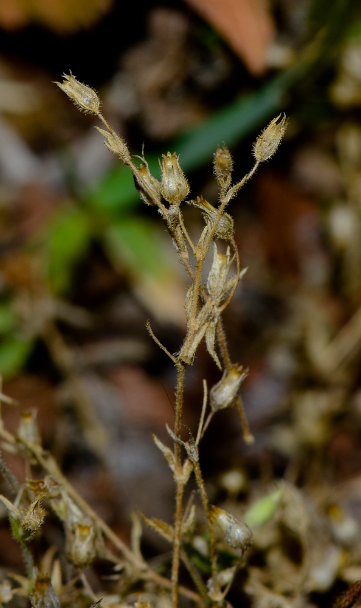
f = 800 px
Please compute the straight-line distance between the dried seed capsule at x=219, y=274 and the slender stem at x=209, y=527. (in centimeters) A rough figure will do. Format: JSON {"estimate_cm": 3}
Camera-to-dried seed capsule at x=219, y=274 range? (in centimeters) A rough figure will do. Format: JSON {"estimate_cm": 10}
